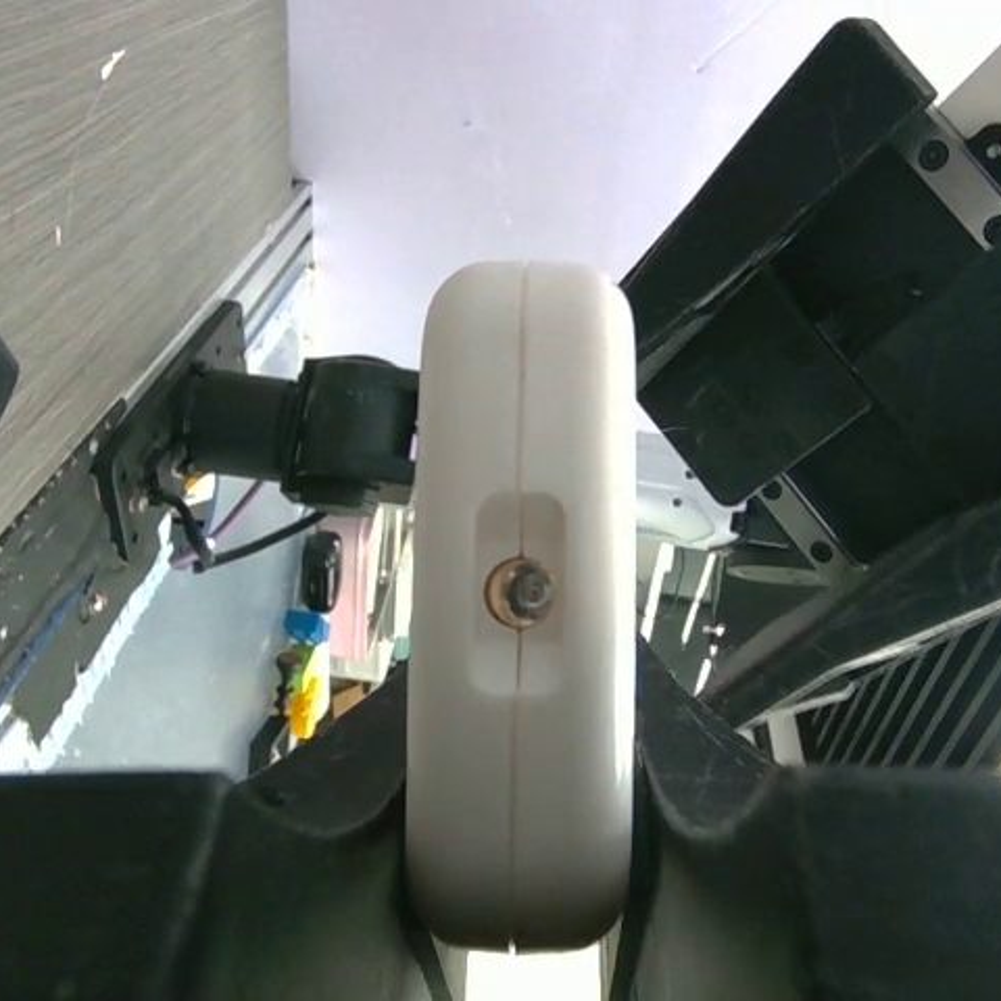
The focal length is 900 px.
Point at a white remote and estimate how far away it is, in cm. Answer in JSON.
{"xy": [518, 703], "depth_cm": 6.9}
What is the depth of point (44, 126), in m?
0.357
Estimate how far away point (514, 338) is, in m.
0.074
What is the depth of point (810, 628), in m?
0.170
